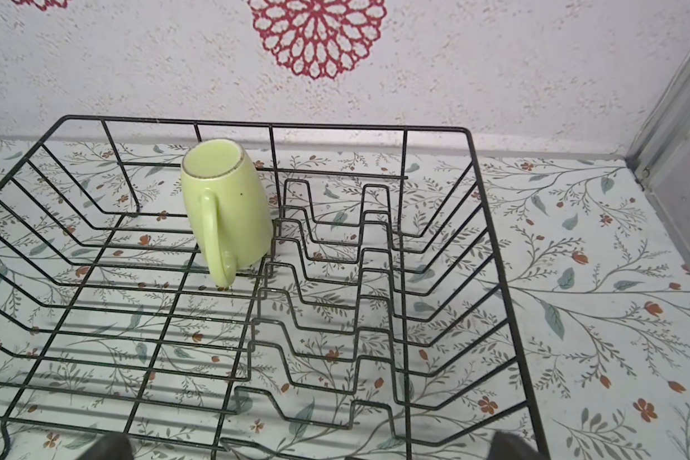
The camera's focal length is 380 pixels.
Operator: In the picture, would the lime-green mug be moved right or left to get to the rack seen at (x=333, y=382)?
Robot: Right.
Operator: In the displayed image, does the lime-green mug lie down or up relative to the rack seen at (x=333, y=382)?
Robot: Up.
